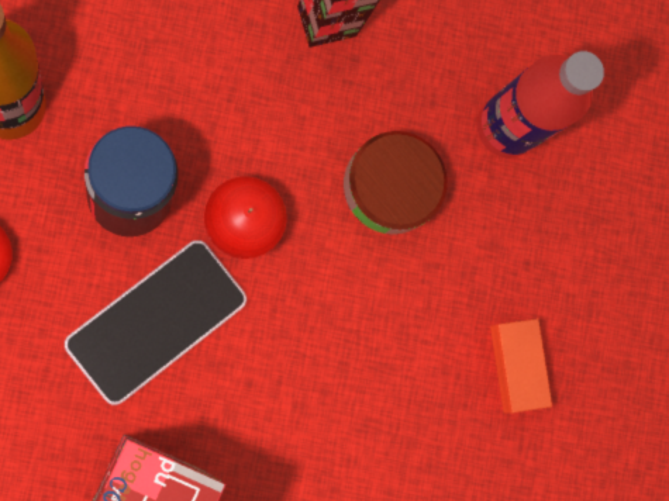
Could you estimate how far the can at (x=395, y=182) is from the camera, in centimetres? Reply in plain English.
In this image, the depth of the can at (x=395, y=182) is roughly 102.9 cm.

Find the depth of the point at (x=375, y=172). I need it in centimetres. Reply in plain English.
The point at (x=375, y=172) has a depth from the camera of 102.7 cm.

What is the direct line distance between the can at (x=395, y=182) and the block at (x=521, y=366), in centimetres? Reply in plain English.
The real-world distance between the can at (x=395, y=182) and the block at (x=521, y=366) is approximately 19.1 cm.

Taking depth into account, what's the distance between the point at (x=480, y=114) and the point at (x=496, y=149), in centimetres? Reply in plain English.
Going straight from the point at (x=480, y=114) to the point at (x=496, y=149) covers 3.4 cm.

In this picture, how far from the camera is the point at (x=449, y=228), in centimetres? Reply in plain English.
Along the camera's viewing axis, the point at (x=449, y=228) is 106.9 cm out.

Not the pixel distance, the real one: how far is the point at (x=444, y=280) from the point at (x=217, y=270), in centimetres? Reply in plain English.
The segment joining the point at (x=444, y=280) and the point at (x=217, y=270) has a length of 19.8 cm.

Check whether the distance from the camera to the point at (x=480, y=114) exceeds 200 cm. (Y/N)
N

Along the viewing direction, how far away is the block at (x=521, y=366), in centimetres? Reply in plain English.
The distance from the camera to the block at (x=521, y=366) is 103.9 cm.

